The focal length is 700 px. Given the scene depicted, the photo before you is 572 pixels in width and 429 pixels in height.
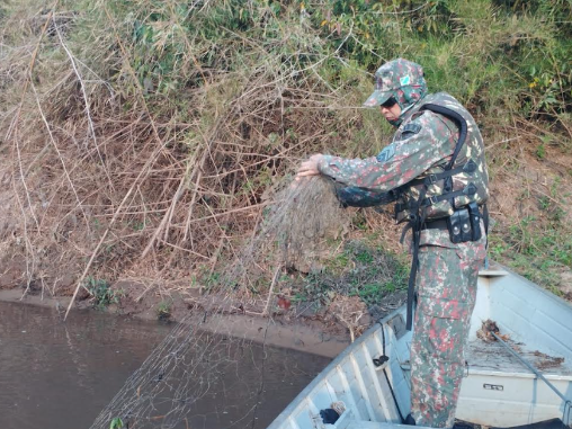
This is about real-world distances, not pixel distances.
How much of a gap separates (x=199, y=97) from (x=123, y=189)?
1.41 meters

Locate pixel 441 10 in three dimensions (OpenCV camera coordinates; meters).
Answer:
(1.88, -2.45, 8.39)

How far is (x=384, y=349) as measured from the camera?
4.46 m

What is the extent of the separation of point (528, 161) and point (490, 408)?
516 centimetres

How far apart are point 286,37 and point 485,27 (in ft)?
8.29

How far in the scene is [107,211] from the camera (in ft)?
25.8

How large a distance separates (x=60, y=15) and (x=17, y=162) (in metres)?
1.76

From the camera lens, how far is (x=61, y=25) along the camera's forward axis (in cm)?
803

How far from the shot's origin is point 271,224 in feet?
14.9

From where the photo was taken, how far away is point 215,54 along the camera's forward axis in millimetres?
7437

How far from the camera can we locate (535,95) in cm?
855

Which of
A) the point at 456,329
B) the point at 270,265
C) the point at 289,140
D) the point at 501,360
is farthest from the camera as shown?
the point at 289,140

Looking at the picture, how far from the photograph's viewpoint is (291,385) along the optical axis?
6.14 meters

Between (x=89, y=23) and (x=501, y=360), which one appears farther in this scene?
(x=89, y=23)

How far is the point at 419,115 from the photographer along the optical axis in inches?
137

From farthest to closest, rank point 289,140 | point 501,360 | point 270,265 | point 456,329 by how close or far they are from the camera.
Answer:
point 289,140 > point 270,265 > point 501,360 > point 456,329

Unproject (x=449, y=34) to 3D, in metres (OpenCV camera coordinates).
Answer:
(1.95, -2.14, 8.29)

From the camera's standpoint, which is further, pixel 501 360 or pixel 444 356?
pixel 501 360

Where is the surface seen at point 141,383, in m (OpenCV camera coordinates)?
(-1.03, 1.20, 5.02)

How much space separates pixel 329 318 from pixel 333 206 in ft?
9.08

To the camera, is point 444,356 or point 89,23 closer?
point 444,356

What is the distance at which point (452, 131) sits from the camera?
3.42 meters

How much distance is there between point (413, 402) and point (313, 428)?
0.58m
